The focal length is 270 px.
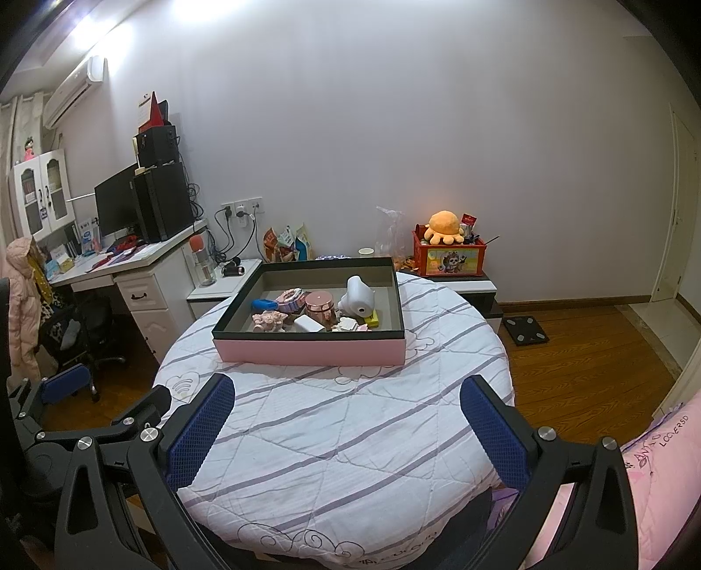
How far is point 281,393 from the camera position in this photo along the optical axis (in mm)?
338

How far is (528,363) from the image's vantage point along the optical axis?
1178mm

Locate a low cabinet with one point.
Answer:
[465, 290]

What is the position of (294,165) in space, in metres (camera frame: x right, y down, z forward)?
(-0.253, -0.669, 1.208)

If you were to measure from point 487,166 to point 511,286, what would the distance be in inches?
29.54

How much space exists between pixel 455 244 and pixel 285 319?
941mm

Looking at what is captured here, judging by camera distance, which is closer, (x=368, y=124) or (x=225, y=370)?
(x=225, y=370)

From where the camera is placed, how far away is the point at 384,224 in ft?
4.091

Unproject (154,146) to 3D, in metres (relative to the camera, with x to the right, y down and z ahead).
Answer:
(-0.912, -0.732, 0.888)

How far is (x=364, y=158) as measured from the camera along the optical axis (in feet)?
3.848

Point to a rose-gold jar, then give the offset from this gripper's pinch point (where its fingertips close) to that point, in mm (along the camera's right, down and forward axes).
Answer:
(320, 304), offset (-39, -31, 283)

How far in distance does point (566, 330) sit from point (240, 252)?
2114 mm

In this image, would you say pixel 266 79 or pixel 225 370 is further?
pixel 266 79

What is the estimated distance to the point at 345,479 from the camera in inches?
9.00

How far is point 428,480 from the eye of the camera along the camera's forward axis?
0.216m

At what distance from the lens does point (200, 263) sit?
1200 millimetres

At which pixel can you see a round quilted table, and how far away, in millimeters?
[351,421], 292 millimeters

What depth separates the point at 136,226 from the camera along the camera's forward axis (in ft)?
4.068

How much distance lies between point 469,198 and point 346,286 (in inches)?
41.10

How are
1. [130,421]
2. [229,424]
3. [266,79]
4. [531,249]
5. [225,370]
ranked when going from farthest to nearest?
[531,249], [266,79], [225,370], [229,424], [130,421]
